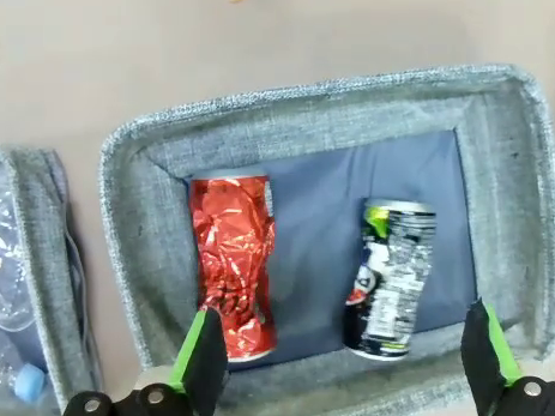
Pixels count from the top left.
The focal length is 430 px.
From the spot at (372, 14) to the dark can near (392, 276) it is 8.0 inches.
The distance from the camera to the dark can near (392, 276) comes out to 11.2 inches.
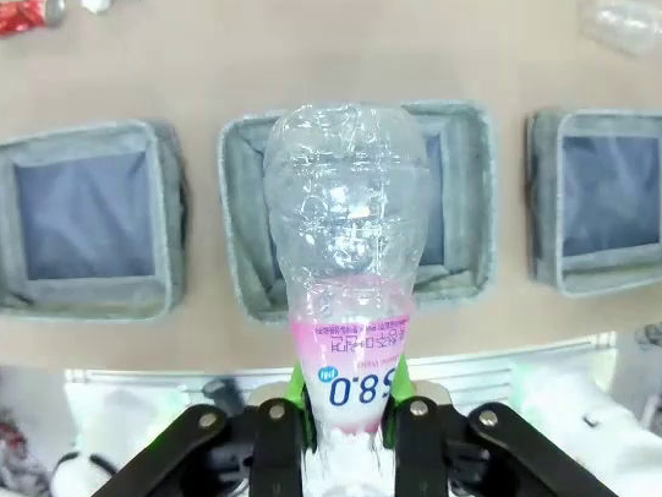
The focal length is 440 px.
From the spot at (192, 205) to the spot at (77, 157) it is 6.6 inches.
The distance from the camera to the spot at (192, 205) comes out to 20.5 inches.
